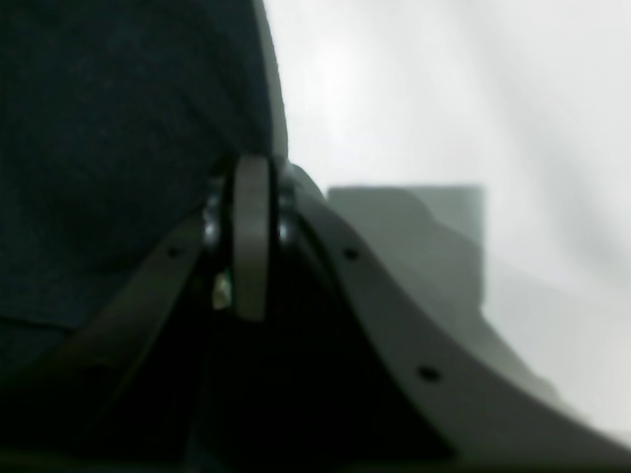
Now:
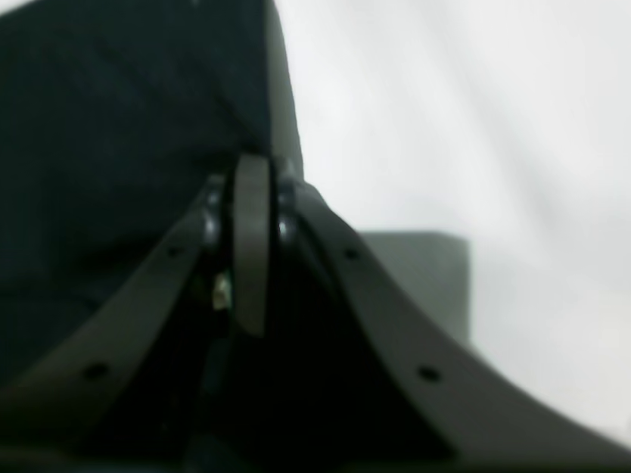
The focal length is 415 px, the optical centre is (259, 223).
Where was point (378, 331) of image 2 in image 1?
on the gripper
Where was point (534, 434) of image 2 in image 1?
on the gripper
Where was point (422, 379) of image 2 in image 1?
on the gripper
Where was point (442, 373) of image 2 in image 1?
on the gripper
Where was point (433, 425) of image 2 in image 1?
on the gripper
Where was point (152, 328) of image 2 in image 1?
on the gripper
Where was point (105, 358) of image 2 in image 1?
on the gripper
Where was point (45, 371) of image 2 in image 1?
on the gripper
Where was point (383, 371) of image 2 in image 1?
on the gripper
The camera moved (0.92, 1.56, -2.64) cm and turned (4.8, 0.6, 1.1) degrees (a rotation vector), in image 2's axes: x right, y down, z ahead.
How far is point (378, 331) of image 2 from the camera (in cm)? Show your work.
Same point in image 1: it moves with the camera, so can't triangulate
Depth ~ 6.5 cm
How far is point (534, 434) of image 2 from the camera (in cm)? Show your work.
Same point in image 1: it moves with the camera, so can't triangulate
Depth ~ 4.8 cm
